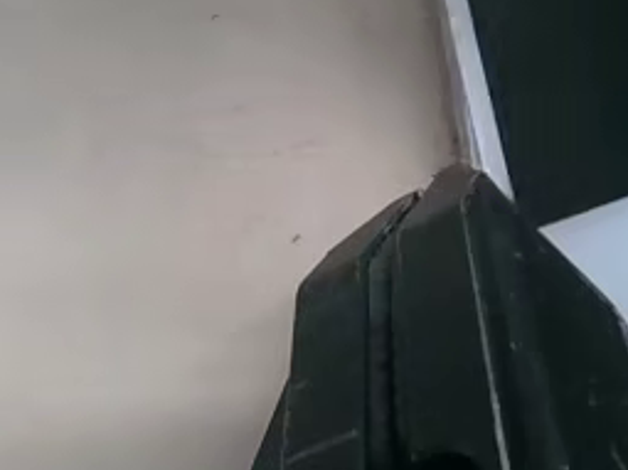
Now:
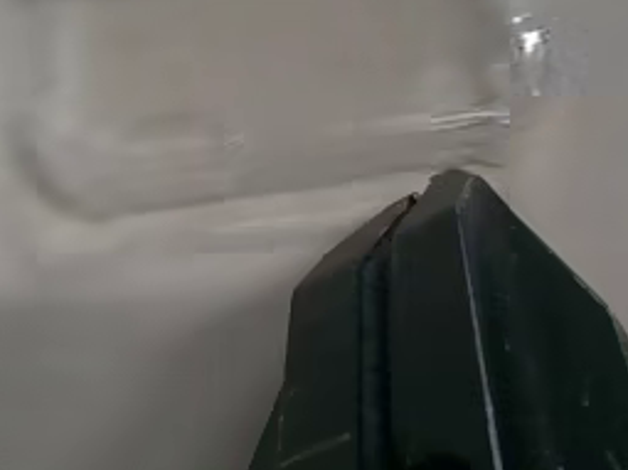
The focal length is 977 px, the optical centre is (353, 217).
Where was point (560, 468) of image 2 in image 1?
on the gripper
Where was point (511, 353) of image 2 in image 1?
on the gripper
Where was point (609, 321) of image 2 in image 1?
on the gripper
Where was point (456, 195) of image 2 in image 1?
on the gripper
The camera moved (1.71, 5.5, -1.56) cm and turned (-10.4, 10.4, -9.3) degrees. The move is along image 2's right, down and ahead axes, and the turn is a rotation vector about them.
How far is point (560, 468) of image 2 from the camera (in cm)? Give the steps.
In image 1: it moves with the camera, so can't triangulate
Estimated depth ≈ 5.8 cm
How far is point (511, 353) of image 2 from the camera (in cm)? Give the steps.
In image 1: it moves with the camera, so can't triangulate
Estimated depth ≈ 6.5 cm
